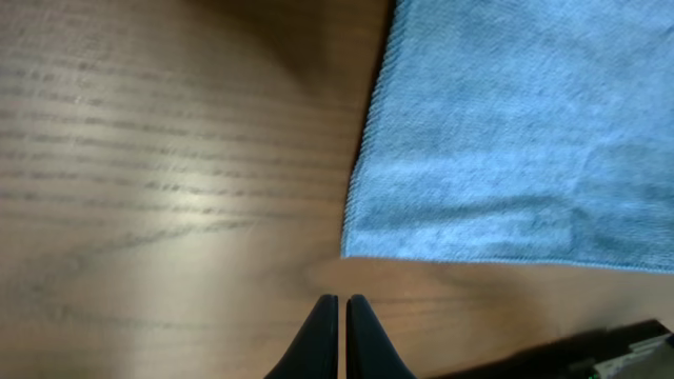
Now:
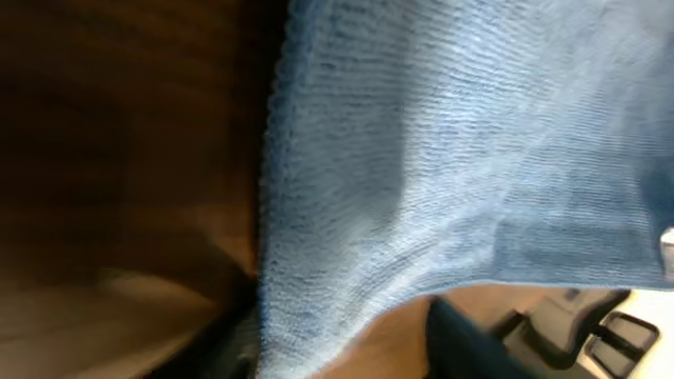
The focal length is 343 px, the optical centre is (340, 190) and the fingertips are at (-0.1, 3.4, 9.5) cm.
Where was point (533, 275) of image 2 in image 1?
[606, 259]
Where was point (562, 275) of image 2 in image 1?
[633, 260]
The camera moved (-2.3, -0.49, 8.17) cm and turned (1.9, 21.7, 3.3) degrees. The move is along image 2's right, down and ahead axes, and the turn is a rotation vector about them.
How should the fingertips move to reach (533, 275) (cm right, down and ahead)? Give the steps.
Match in image 1: (606, 259)
Lens distortion: small
Without the rotation = (606, 259) rotated by (-1.9, -21.7, -3.3) degrees = (443, 248)
Shift in x = 443 − 533 = -90 px
Pixels from centre = 443 − 340 = 103 px
Depth = (focal length × move right − pixels from centre × move ahead) ÷ shift = (343 × (-2.3) − 103 × 8.17) ÷ (-90) = (-788.9 − 841.51) ÷ (-90) = -1630.41 ÷ (-90) = 18.1 cm
Right of the camera = (x − centre x) × depth ÷ focal length = (533 − 340) × 18.1 ÷ 343 = 10.2 cm
Down from the camera = (y − centre y) × depth ÷ focal length = (275 − 190) × 18.1 ÷ 343 = 4.5 cm
Offset = (right, down, depth) − fingertips = (10.2, 4.5, 18.1) − (-0.1, 3.4, 9.5) = (10.3, 1.1, 8.6) cm
Would closing now pinch that exact spot? no
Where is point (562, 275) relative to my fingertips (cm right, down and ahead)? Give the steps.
Match in image 1: (633, 260)
Lens distortion: small
Without the rotation = (633, 260) rotated by (-1.9, -21.7, -3.3) degrees = (461, 246)
Shift in x = 461 − 562 = -101 px
Pixels from centre = 461 − 340 = 121 px
Depth = (focal length × move right − pixels from centre × move ahead) ÷ shift = (343 × (-2.3) − 121 × 8.17) ÷ (-101) = (-788.9 − 988.57) ÷ (-101) = -1777.47 ÷ (-101) = 17.6 cm
Right of the camera ≈ 11.6 cm
Down from the camera ≈ 4.4 cm
Offset = (right, down, depth) − fingertips = (11.6, 4.4, 17.6) − (-0.1, 3.4, 9.5) = (11.7, 1.0, 8.1) cm
Would closing now pinch that exact spot? no
